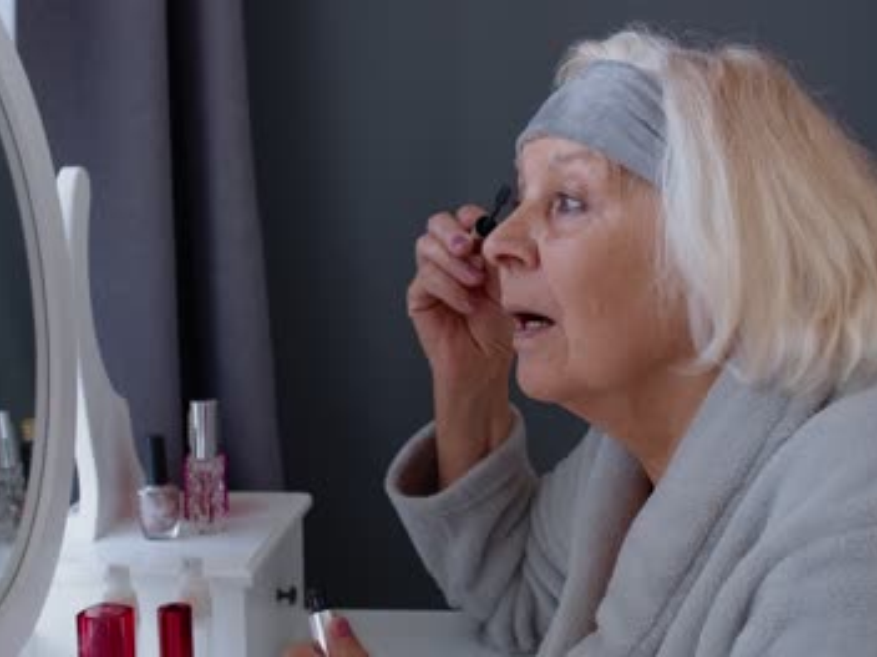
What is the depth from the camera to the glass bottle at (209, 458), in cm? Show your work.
Opposite edges: (202, 399), (207, 533)
Physical size parallel to the image plane: about 12.8 cm
Apparent size = sqrt((207 - 202)^2 + (533 - 399)^2) = 134 px
Focal length: about 1120 px
Distance = focal length * physical size / apparent size = 1120 * 12.8 / 134 = 107.0 cm
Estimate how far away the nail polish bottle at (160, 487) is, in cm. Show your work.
Opposite edges: (157, 433), (157, 540)
Physical size parallel to the image plane: about 9.7 cm
Apparent size = 540 - 433 = 107 px
Distance = focal length * physical size / apparent size = 1120 * 9.7 / 107 = 101.5 cm
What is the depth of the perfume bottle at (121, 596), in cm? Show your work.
Opposite edges: (129, 568), (132, 635)
Physical size parallel to the image plane: about 5.2 cm
Apparent size = sqrt((132 - 129)^2 + (635 - 568)^2) = 67 px
Distance = focal length * physical size / apparent size = 1120 * 5.2 / 67 = 86.9 cm
